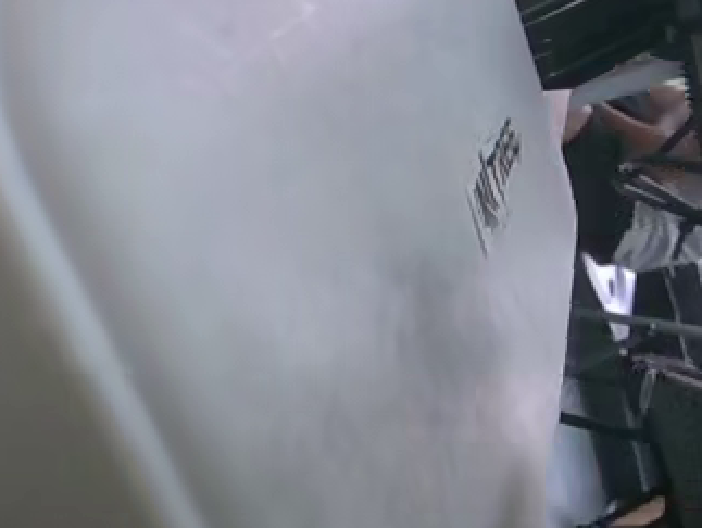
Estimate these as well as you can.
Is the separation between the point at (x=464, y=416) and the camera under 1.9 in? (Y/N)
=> N
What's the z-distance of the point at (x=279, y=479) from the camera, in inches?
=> 2.4 in
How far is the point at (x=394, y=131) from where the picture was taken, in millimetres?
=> 99 mm
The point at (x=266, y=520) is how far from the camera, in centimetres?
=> 5.9 cm
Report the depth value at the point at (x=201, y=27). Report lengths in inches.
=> 2.8 in
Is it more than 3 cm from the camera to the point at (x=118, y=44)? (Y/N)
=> Y
